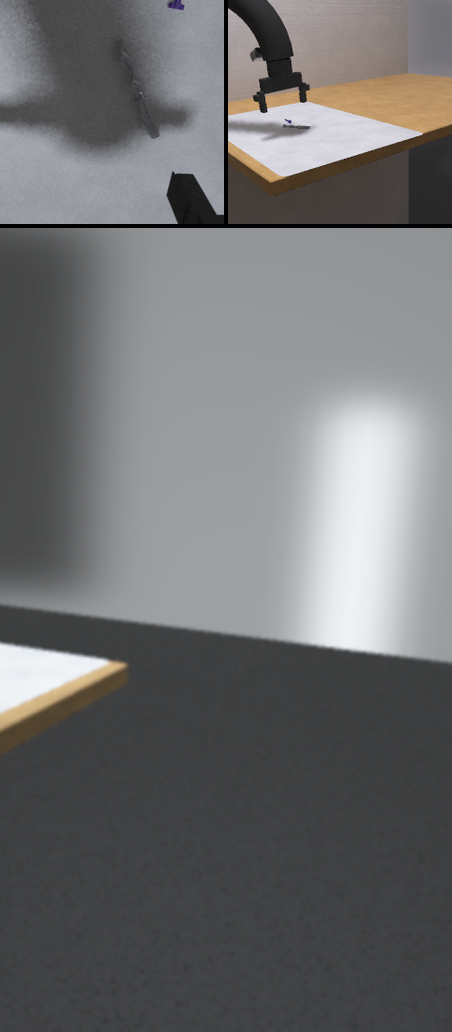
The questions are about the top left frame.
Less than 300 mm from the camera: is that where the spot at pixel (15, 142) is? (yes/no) yes
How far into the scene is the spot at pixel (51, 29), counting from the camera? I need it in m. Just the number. 0.169
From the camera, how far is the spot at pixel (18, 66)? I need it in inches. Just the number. 7.0
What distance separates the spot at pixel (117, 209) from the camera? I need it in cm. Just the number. 24.8
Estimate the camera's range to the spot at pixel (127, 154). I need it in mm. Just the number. 222
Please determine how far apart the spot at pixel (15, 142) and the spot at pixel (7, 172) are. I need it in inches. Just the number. 1.2
